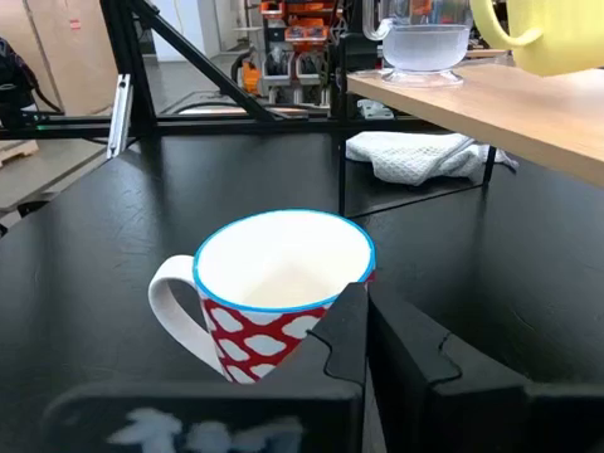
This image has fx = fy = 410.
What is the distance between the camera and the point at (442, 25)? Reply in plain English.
28.6 cm.
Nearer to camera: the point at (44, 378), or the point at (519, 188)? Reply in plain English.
Should be the point at (44, 378).
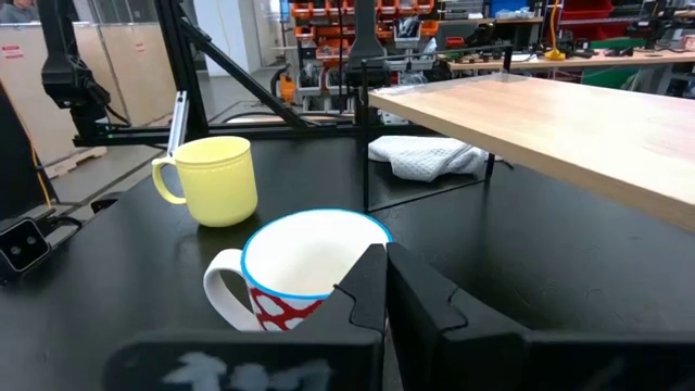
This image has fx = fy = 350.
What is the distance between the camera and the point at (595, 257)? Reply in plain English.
34.5 cm.
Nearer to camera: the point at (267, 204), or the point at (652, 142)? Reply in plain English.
Should be the point at (652, 142).
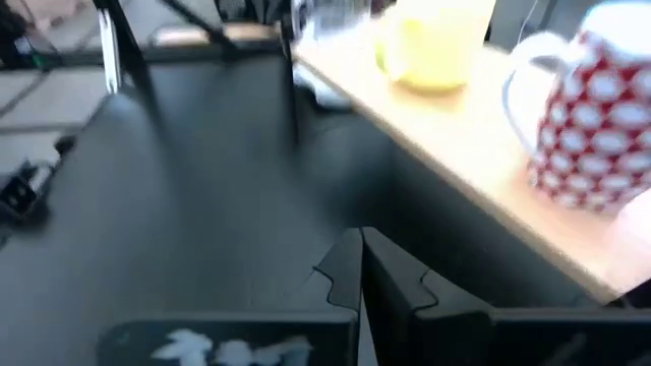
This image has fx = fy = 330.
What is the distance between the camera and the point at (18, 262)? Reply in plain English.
37.2 cm.
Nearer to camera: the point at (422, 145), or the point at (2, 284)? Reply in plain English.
Should be the point at (422, 145).
